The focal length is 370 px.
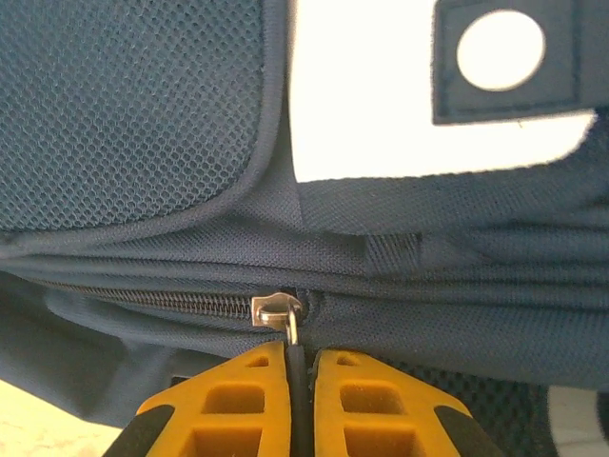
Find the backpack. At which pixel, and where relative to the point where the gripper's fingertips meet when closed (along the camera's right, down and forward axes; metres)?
[144,114], offset (-0.037, -0.061, -0.012)

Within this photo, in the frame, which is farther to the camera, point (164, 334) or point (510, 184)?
point (164, 334)

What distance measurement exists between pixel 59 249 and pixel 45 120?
31mm

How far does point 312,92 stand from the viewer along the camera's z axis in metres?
0.077

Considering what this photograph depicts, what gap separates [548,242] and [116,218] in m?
0.094

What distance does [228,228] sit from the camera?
3.51 inches

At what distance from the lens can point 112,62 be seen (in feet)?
0.268

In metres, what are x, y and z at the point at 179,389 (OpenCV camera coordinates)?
(-0.024, 0.030, 0.068)

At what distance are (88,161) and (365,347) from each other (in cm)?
7.8

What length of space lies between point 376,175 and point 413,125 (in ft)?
0.040

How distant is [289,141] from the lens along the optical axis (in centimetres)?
8.1

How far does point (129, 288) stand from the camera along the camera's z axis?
0.322 feet

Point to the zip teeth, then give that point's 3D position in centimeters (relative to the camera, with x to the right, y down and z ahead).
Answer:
(144, 300), at (-4.3, 1.9, 9.8)

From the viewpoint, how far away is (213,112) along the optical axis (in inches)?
3.13

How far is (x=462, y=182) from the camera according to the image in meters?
0.074

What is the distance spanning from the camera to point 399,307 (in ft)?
0.283

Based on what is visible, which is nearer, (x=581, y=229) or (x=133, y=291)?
(x=581, y=229)

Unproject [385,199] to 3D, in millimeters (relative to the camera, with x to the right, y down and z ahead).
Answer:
(16, -6, 77)
